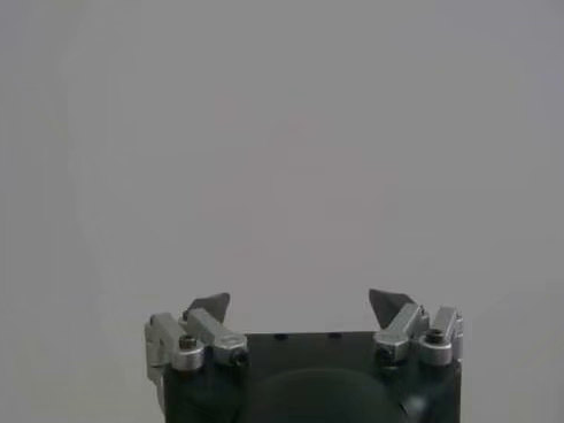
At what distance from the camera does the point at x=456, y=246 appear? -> 46.8 centimetres
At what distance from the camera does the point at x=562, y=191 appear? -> 48.2 centimetres
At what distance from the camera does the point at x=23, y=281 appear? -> 45.4 centimetres
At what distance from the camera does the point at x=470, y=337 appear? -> 44.8 centimetres
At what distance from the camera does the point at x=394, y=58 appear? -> 49.4 centimetres
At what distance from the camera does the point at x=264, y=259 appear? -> 46.1 centimetres
